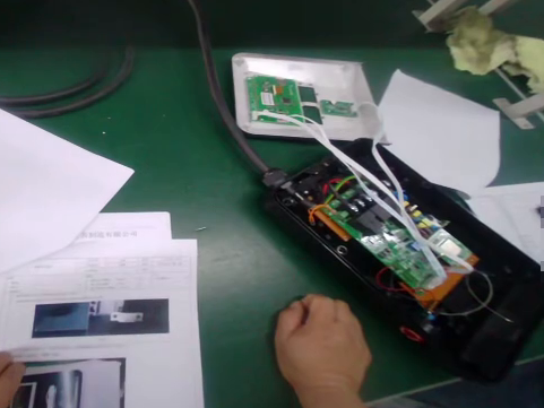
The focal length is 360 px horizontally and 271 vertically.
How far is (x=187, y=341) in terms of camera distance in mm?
405

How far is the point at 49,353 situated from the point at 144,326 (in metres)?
0.096

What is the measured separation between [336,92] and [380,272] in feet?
1.246

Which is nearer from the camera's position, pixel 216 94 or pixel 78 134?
pixel 78 134

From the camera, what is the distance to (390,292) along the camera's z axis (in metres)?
0.516

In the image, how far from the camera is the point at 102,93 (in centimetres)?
45.3

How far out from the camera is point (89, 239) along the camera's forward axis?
385mm

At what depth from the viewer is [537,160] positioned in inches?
29.98

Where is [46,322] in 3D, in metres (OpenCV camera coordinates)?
(-0.222, 0.161, 0.343)

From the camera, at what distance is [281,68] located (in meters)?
0.609

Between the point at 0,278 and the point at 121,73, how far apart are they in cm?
40.1

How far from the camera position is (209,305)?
427 mm

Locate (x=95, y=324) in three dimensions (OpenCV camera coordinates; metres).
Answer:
(-0.178, 0.165, 0.364)

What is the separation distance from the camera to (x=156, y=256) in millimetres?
400

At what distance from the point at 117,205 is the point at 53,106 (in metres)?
0.209

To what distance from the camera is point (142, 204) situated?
1.407 feet

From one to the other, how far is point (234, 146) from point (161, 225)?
19.0cm

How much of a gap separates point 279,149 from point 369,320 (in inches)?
11.48

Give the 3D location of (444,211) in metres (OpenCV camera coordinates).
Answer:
(0.221, 0.006, 0.596)
